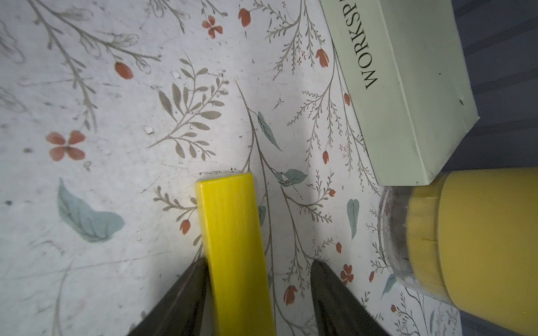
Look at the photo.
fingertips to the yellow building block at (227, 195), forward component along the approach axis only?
1.5 cm
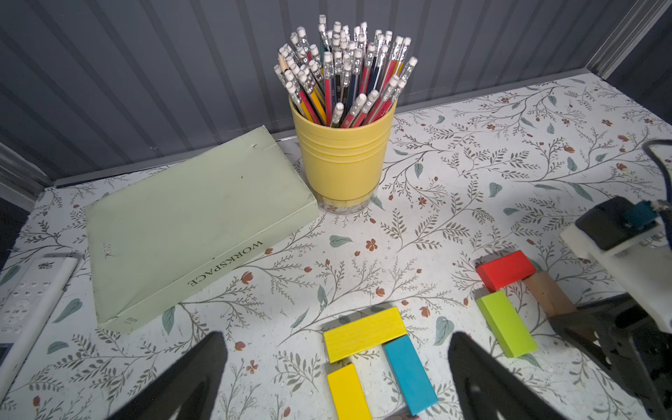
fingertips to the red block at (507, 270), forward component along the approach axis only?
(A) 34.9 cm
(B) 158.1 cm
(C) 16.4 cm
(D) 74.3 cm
(C)
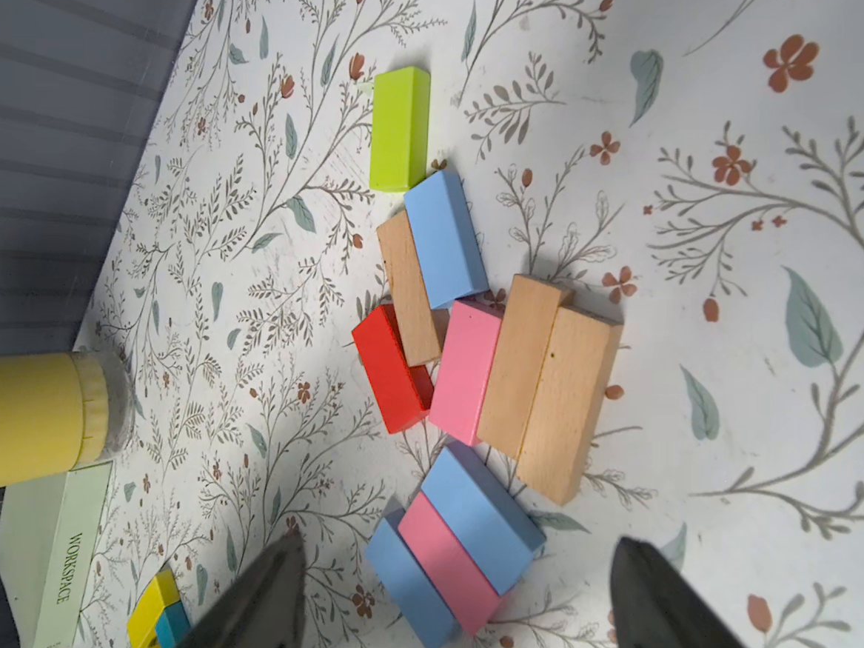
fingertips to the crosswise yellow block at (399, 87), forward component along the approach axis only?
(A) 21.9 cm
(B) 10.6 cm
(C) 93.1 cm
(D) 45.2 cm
(A)
